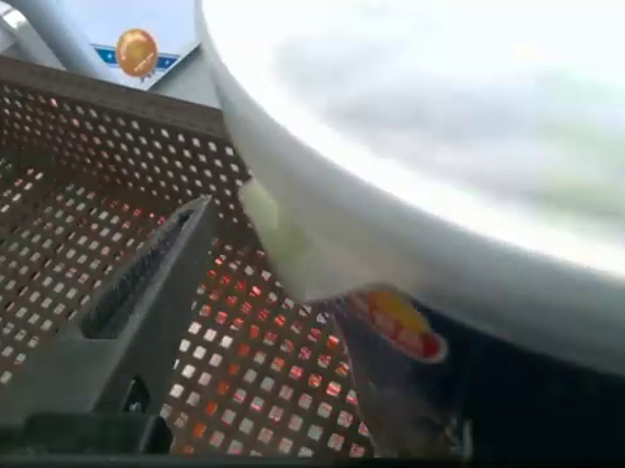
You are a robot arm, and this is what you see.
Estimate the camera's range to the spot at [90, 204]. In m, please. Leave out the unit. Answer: 0.310
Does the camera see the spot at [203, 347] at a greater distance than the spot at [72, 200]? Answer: No
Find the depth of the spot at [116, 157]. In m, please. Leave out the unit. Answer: 0.276
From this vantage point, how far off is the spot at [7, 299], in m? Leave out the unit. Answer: 0.282
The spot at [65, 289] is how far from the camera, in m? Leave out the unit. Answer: 0.280
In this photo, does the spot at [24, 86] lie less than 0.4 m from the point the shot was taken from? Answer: Yes
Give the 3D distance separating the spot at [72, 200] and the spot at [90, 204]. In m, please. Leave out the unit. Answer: 0.016
